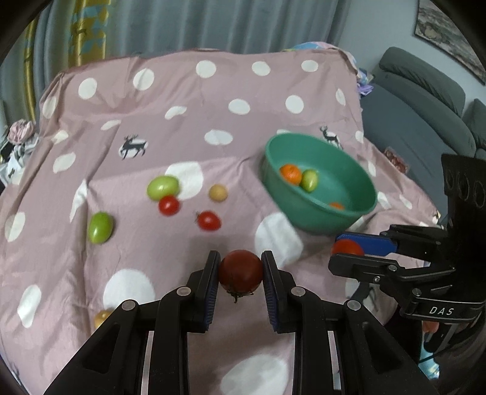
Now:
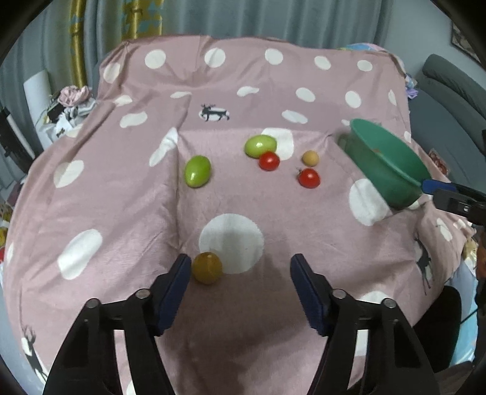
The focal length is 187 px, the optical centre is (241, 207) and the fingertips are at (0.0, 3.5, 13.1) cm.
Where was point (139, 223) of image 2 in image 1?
[56, 286]
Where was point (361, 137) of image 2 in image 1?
[272, 164]
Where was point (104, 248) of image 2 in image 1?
[41, 305]
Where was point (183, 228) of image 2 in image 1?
[90, 286]
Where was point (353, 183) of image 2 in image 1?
[261, 221]
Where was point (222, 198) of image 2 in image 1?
[122, 252]
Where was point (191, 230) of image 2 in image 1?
[96, 287]
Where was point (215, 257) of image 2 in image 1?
[107, 316]
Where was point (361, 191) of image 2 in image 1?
[271, 229]
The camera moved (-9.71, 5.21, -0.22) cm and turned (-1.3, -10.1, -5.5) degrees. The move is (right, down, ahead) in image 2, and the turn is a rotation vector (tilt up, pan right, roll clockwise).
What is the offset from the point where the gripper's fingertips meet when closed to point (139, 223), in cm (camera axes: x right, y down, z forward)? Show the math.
In image 1: (56, 286)
Lens distortion: too large to triangulate
Estimated depth ~ 15.5 cm
Right of the camera ~ -9.5 cm
Down from the camera ~ 1.5 cm
From the fingertips = (right, down, depth) - fingertips = (-9.5, 1.5, 15.5) - (0.0, 3.5, 13.1) = (-9.5, -2.0, 2.4) cm
If I closed now, would that point be between the fingertips? no
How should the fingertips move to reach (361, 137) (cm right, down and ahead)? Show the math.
In image 1: (272, 164)
Lens distortion: too large to triangulate
Estimated depth ~ 23.4 cm
Right of the camera ~ 18.7 cm
Down from the camera ~ -10.9 cm
From the fingertips = (right, down, depth) - fingertips = (18.7, -10.9, 23.4) - (0.0, 3.5, 13.1) = (18.7, -14.4, 10.3) cm
If I closed now, would that point be between the fingertips? no
